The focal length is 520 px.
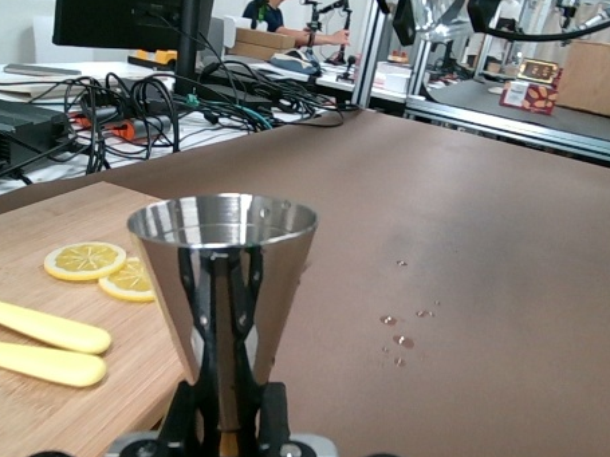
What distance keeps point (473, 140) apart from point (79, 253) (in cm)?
114.9

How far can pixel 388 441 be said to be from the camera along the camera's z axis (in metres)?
0.30

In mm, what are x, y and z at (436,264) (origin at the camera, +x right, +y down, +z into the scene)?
(135, 37, 550)

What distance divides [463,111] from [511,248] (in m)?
1.47

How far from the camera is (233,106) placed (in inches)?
41.62

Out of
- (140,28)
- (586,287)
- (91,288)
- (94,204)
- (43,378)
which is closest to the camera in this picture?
(43,378)

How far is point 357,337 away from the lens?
0.39 metres

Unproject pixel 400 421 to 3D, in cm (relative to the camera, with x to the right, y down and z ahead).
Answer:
(5.6, 11.5, 31.7)

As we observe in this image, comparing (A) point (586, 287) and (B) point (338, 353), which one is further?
(A) point (586, 287)

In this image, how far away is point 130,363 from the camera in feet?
0.93

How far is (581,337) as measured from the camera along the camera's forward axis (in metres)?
0.46

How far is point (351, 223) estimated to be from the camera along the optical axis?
61.7 cm

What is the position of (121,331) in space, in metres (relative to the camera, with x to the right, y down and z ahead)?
(-0.112, 0.063, 0.309)

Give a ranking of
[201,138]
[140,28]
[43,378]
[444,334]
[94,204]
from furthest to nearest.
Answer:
[140,28] > [201,138] > [94,204] > [444,334] > [43,378]

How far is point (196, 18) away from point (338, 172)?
0.51 meters

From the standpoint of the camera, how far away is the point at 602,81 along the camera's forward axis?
2.86m

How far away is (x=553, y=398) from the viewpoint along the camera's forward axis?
1.217 feet

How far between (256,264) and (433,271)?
1.480 ft

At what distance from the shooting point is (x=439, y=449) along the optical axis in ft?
0.99

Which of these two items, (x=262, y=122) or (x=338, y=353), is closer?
(x=338, y=353)

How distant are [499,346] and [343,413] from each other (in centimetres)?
17.0

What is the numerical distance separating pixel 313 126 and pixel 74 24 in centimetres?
51.3
